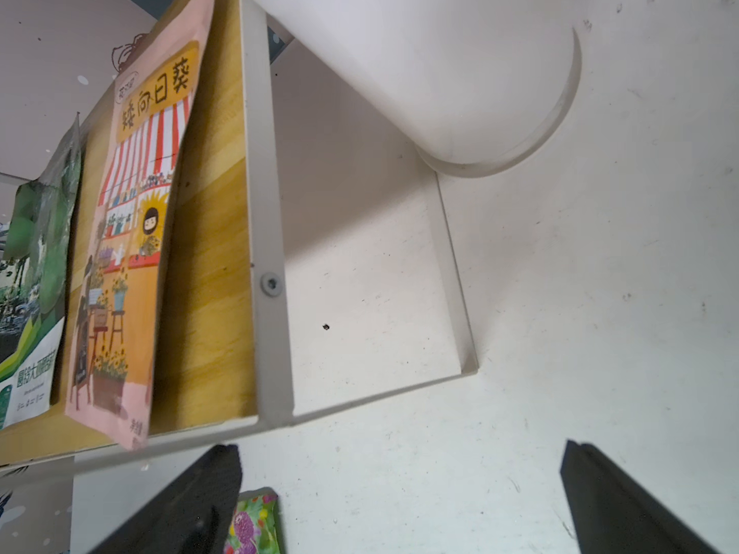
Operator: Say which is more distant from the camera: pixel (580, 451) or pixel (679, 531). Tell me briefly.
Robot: Looking at pixel (580, 451) and pixel (679, 531), the one further back is pixel (580, 451).
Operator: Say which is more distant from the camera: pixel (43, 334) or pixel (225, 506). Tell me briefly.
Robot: Looking at pixel (43, 334) and pixel (225, 506), the one further back is pixel (43, 334).
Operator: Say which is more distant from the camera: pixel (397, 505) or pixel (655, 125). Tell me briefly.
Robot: Looking at pixel (397, 505) and pixel (655, 125), the one further back is pixel (397, 505).
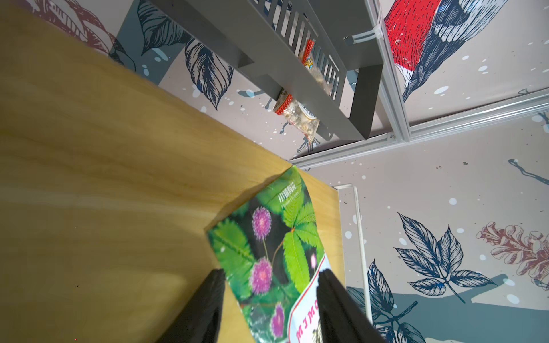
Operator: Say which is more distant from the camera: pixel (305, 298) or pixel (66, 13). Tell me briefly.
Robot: Looking at pixel (305, 298) and pixel (66, 13), the one further back is pixel (66, 13).
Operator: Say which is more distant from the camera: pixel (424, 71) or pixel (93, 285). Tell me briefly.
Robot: Looking at pixel (424, 71) and pixel (93, 285), the one further back is pixel (424, 71).
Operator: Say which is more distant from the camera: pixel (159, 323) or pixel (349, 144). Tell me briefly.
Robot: Looking at pixel (159, 323) and pixel (349, 144), the one further back is pixel (349, 144).
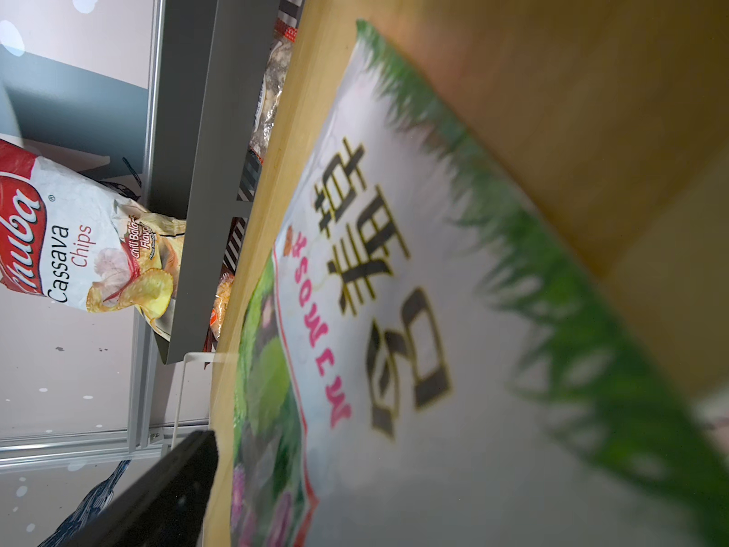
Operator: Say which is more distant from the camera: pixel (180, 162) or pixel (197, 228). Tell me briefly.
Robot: Looking at pixel (180, 162) and pixel (197, 228), the one further back is pixel (180, 162).
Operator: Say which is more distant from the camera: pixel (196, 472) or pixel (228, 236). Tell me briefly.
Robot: Looking at pixel (196, 472) and pixel (228, 236), the one further back is pixel (228, 236).
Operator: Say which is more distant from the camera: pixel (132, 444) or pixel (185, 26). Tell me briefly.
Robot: Looking at pixel (132, 444) and pixel (185, 26), the one further back is pixel (132, 444).
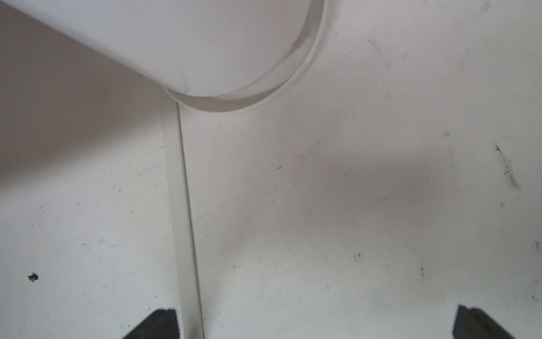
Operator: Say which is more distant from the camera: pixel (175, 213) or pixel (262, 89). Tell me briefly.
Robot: Looking at pixel (175, 213) and pixel (262, 89), the one further back is pixel (175, 213).
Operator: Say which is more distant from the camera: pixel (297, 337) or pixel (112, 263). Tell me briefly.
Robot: Looking at pixel (297, 337) and pixel (112, 263), the one further back is pixel (112, 263).
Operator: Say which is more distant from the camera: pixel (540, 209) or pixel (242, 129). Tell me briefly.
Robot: Looking at pixel (540, 209) and pixel (242, 129), the one further back is pixel (242, 129).
